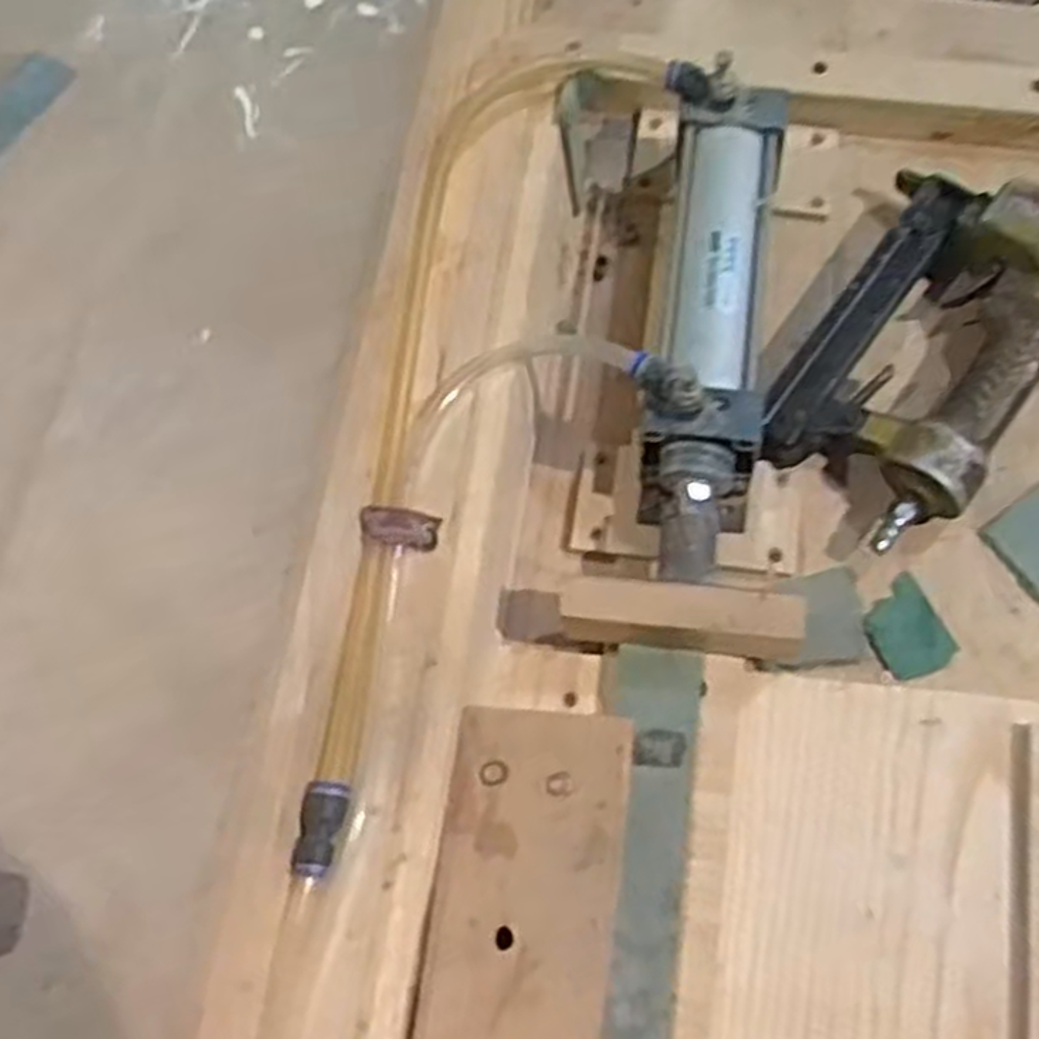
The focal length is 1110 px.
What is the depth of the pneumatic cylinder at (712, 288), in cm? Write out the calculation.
Opposite edges: (728, 62), (688, 584)
Physical size ≈ 28.3 cm
Size in pixels = sqrt((728 - 688)^2 + (584 - 62)^2) = 524 px
Distance from the camera = focal length * physical size / size in pixels = 1110 * 28.3 / 524 = 59.9 cm
